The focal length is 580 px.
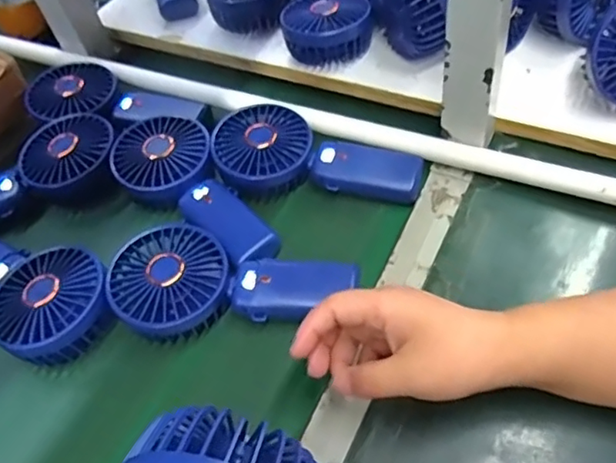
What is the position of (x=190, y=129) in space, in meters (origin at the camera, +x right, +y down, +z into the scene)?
(-0.105, -0.092, 0.529)

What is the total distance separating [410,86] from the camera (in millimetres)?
540

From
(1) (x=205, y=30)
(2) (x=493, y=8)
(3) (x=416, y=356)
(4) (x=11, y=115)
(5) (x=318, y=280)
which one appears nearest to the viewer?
(3) (x=416, y=356)

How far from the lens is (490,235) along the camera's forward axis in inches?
17.84

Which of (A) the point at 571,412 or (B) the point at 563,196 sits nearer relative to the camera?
(A) the point at 571,412

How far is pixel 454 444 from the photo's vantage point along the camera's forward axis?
1.174ft

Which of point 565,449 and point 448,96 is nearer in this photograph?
point 565,449

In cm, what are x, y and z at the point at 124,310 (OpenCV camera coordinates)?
(-12.9, 5.5, 41.9)

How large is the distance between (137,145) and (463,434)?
35.4cm

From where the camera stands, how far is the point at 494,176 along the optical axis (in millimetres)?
479

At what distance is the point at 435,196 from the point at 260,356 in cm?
19.4

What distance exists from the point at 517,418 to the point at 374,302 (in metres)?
0.120

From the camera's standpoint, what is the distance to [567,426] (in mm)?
355

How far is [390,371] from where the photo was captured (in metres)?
0.334

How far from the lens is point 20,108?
56.4cm

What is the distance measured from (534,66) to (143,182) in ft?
1.205

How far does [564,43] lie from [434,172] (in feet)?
0.571

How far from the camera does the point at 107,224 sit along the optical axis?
1.770ft

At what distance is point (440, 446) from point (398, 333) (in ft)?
0.266

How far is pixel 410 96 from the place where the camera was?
0.533 metres

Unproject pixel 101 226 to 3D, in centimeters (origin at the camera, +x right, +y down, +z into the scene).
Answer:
(-18.7, -0.5, 53.9)

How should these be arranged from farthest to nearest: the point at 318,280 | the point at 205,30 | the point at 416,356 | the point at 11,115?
1. the point at 205,30
2. the point at 11,115
3. the point at 318,280
4. the point at 416,356

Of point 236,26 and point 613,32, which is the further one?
point 236,26
